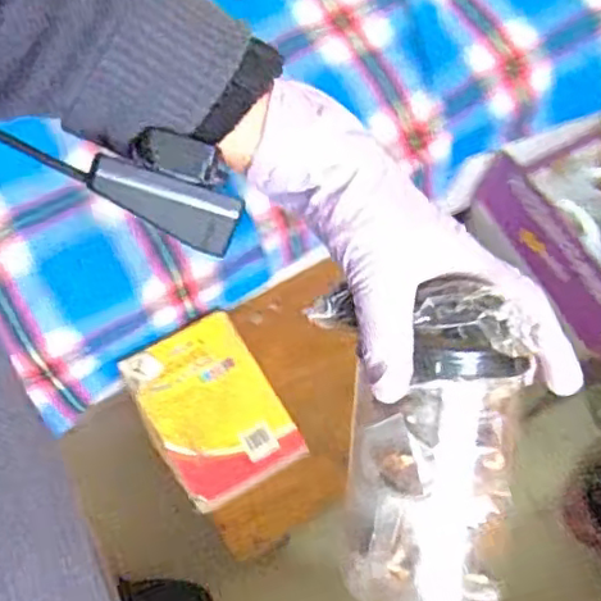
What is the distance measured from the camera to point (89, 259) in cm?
72.5

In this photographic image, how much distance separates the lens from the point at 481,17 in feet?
2.750

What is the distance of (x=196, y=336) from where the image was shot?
32.68 inches

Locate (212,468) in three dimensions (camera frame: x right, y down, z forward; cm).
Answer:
(-9.2, 17.4, 76.3)

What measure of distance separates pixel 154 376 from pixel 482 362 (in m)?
0.524

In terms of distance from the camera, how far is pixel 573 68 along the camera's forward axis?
2.796ft

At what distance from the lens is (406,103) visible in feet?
2.676

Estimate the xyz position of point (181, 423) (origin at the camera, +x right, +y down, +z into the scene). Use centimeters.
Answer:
(-12.6, 13.1, 78.4)

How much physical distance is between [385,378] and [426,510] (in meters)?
0.071

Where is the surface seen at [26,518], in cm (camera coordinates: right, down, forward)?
(-7.8, 6.2, 20.8)

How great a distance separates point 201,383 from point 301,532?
0.480 meters

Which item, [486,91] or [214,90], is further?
[486,91]

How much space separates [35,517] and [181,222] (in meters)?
0.168

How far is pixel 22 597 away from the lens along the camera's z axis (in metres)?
0.202

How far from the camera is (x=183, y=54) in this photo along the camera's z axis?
0.322m

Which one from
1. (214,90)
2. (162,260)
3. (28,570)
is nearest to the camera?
(28,570)

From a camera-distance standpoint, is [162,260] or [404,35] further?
[404,35]

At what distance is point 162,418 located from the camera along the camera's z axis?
786 mm

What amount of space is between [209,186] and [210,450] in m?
0.480

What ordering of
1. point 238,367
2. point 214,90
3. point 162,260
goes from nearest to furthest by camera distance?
1. point 214,90
2. point 162,260
3. point 238,367

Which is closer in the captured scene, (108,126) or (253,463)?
(108,126)

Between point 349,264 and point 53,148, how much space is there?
0.507 meters

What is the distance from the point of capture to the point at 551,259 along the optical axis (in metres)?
0.872
